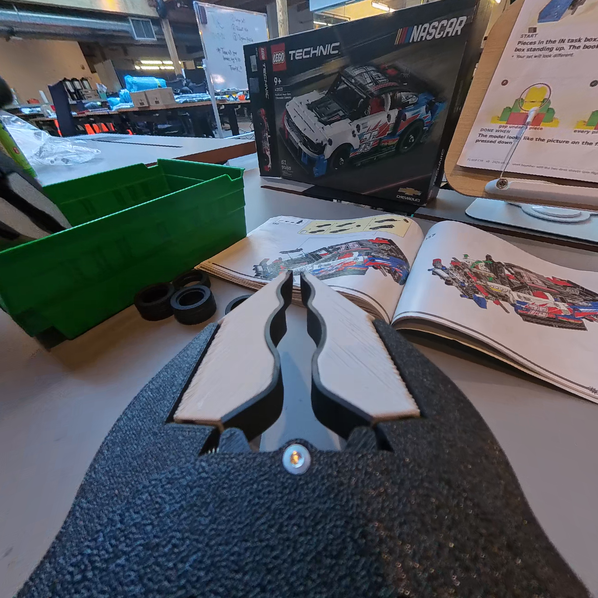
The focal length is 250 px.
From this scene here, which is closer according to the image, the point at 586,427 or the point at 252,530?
the point at 252,530

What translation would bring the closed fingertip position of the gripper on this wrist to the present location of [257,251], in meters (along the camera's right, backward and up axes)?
(-0.059, -0.206, 0.053)

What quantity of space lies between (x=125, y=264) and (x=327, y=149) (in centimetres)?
46.8

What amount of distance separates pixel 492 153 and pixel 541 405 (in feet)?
1.057

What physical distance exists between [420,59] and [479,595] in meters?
0.542

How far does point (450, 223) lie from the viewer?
1.057 feet

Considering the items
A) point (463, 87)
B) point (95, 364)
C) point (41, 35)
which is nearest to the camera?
point (95, 364)

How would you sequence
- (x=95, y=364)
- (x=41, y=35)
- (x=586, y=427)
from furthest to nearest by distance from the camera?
1. (x=41, y=35)
2. (x=95, y=364)
3. (x=586, y=427)

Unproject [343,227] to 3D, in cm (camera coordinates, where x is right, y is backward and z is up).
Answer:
(6.6, -37.1, 10.5)

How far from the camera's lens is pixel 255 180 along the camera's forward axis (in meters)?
0.671

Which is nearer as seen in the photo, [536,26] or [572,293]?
[572,293]

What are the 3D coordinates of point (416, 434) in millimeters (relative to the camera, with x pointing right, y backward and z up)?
(28, -60, -33)

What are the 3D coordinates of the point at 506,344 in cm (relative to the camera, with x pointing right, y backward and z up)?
(16.4, -19.8, -3.6)

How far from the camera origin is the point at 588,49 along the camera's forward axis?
284 mm

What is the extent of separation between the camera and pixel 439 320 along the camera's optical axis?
204 mm

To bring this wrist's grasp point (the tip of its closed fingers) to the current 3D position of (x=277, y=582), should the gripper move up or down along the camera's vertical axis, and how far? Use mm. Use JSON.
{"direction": "down", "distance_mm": 56}

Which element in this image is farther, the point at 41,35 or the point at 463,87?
the point at 41,35

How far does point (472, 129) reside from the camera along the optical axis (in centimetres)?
34.4

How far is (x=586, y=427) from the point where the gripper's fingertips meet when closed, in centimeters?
21.8

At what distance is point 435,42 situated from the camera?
0.351 meters

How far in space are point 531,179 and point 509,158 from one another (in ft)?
0.125

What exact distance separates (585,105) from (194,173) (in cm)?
51.8

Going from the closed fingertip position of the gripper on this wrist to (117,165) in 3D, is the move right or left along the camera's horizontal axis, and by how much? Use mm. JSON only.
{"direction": "left", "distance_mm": 429}

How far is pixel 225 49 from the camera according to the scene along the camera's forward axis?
2.461 m

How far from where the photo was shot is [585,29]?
0.283 metres

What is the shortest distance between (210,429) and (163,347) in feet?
0.703

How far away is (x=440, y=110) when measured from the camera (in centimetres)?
38.4
